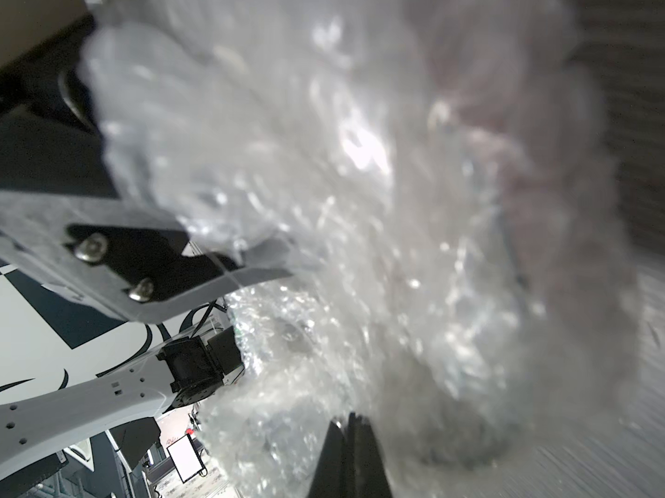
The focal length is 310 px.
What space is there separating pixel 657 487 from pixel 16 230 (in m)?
0.187

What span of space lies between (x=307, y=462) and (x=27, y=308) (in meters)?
0.780

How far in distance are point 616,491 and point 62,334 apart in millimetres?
890

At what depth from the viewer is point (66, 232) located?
78mm

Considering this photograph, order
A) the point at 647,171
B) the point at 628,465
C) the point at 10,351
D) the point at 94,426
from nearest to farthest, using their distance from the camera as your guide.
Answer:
the point at 647,171 < the point at 628,465 < the point at 94,426 < the point at 10,351

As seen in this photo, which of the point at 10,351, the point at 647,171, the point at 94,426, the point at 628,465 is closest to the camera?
the point at 647,171

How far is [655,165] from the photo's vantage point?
0.061 metres

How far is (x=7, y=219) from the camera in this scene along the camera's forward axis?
3.00 inches

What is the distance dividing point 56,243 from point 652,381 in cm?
15.6

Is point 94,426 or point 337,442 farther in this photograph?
point 94,426

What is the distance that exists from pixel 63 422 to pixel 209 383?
0.162 metres

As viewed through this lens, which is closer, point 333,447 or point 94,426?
point 333,447

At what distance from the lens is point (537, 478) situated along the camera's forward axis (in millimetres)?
130

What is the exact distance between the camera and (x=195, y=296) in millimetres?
108

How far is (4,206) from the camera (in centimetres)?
7.3

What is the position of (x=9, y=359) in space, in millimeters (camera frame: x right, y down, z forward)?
(-621, 200, 656)

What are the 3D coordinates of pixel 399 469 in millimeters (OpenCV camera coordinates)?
(18, 54, 81)

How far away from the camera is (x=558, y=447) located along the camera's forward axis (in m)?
0.113

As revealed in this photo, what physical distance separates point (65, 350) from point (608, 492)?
0.905 m

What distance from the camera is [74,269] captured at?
0.087 m

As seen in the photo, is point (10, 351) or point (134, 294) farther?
point (10, 351)

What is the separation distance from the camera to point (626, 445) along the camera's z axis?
0.298 feet

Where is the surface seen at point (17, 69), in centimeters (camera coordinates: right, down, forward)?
(-8.3, -4.5, 9.0)
